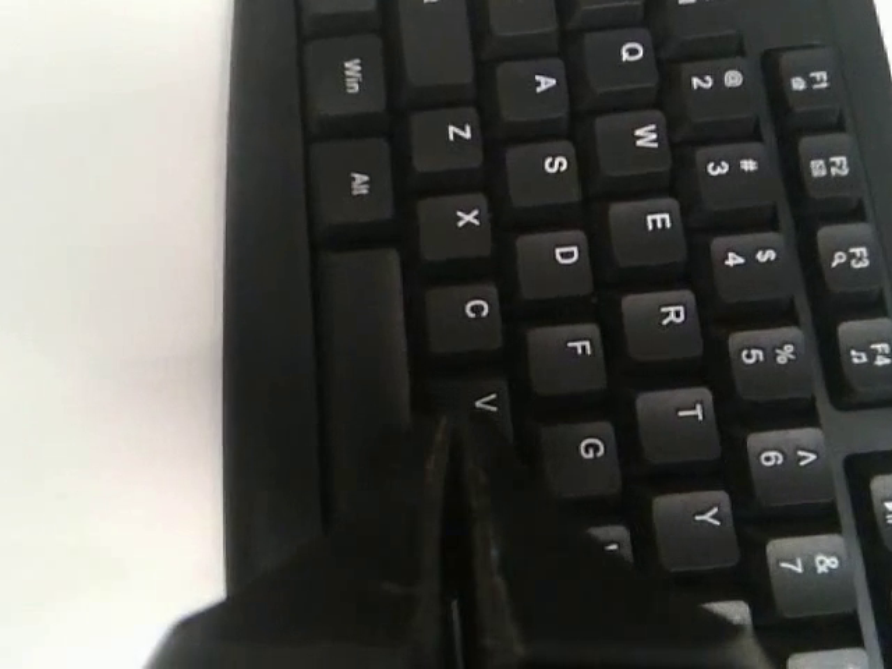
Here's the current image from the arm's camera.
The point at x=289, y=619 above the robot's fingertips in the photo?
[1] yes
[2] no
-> 2
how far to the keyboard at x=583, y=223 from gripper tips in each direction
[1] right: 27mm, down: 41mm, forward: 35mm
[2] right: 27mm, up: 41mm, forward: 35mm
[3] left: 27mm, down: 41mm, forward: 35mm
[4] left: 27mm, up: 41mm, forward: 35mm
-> 2
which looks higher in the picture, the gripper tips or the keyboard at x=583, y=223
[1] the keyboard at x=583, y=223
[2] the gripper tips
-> 1
